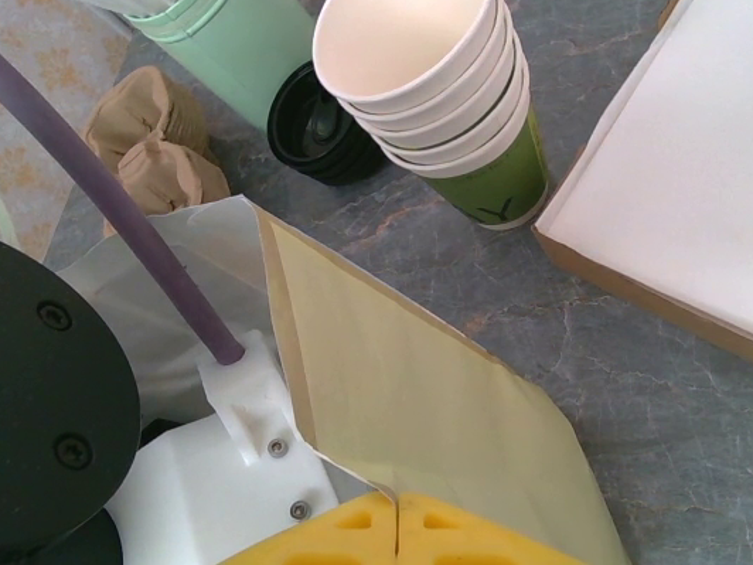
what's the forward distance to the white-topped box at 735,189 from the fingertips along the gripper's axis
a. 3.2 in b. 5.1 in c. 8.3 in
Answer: c. 8.3 in
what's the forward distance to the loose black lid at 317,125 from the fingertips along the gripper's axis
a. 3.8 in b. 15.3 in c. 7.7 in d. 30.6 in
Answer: b. 15.3 in
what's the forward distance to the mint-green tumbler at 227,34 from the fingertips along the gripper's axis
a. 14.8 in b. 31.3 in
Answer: a. 14.8 in
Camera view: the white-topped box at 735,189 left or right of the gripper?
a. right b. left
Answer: a. right
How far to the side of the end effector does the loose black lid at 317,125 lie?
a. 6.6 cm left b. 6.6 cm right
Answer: a. 6.6 cm left
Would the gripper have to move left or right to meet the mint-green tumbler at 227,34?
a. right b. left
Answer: b. left
